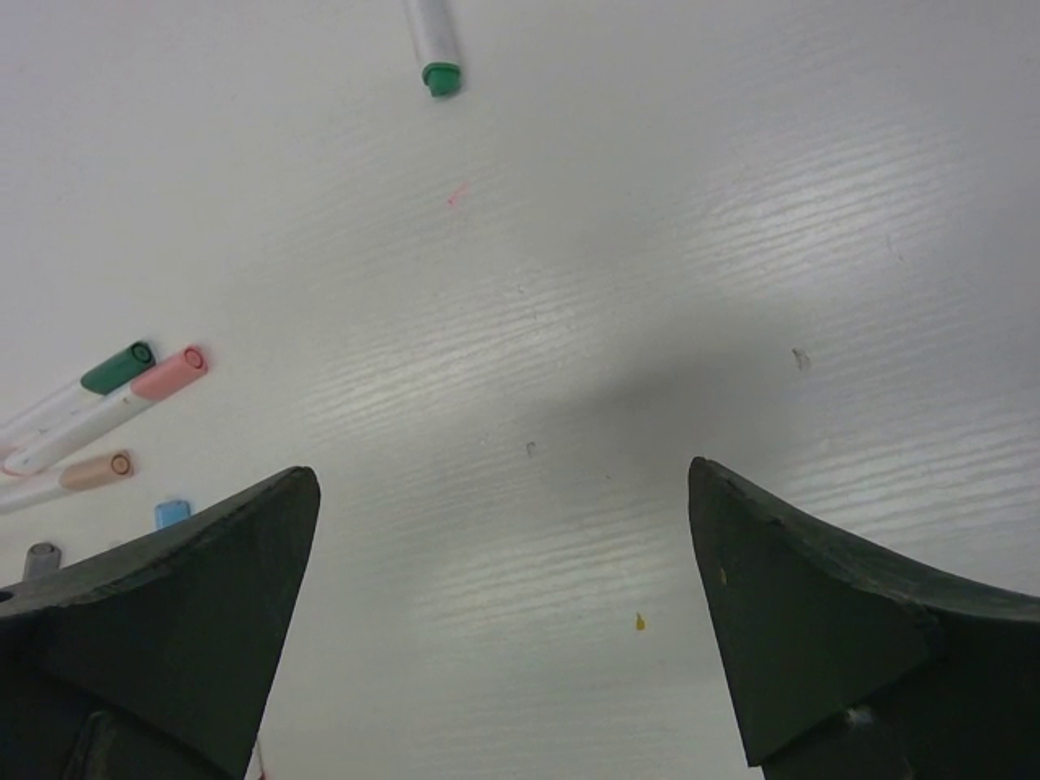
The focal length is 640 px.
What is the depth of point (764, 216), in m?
0.19
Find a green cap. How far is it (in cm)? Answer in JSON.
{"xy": [127, 364], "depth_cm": 26.2}
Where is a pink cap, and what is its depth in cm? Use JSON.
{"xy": [171, 374], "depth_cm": 25.7}
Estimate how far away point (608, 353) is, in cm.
21.3
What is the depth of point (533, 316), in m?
0.22
